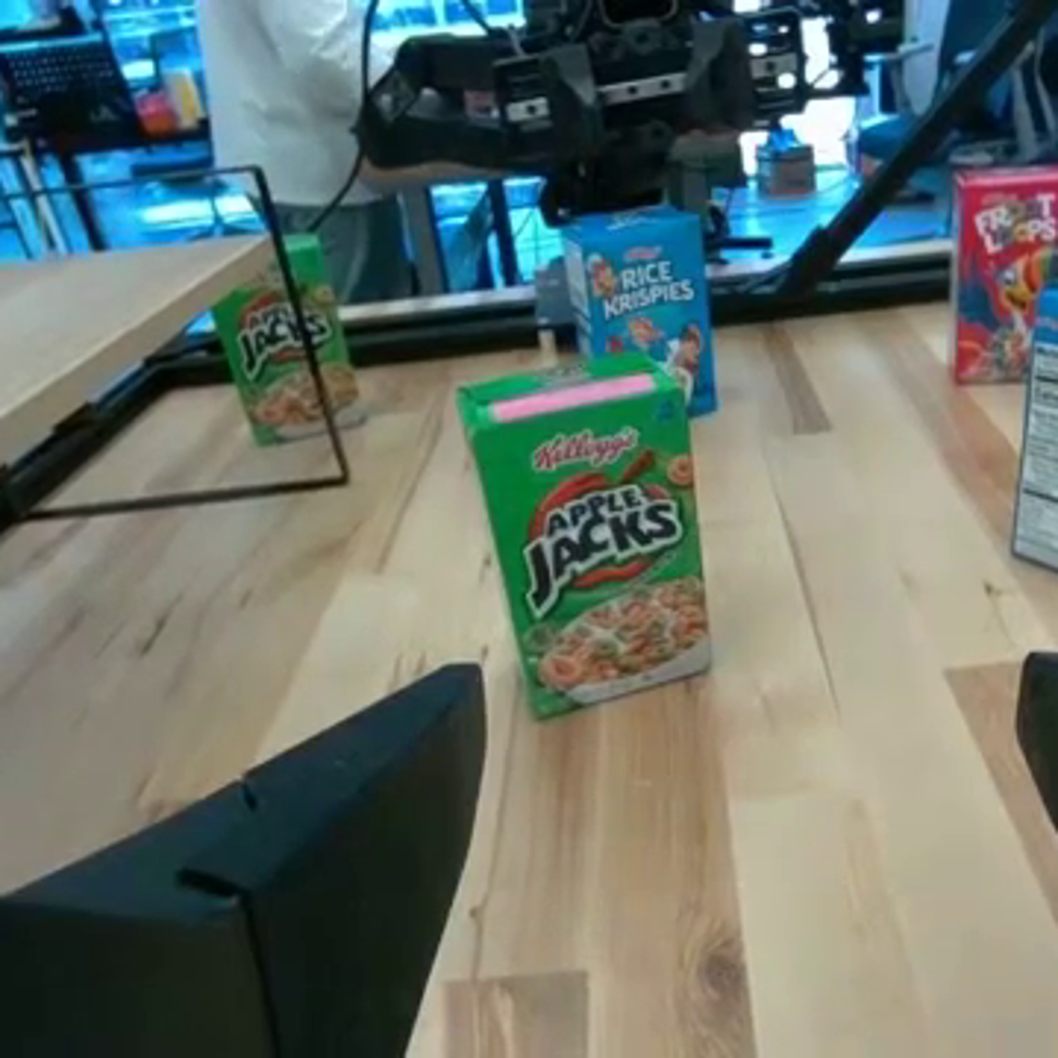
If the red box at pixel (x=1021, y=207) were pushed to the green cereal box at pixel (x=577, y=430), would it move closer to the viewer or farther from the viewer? Closer.
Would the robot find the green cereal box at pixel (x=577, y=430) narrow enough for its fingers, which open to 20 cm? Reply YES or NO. YES.
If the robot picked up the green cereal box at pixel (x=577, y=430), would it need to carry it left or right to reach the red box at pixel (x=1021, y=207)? Right.
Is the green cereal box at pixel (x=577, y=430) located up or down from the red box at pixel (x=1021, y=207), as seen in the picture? Down.
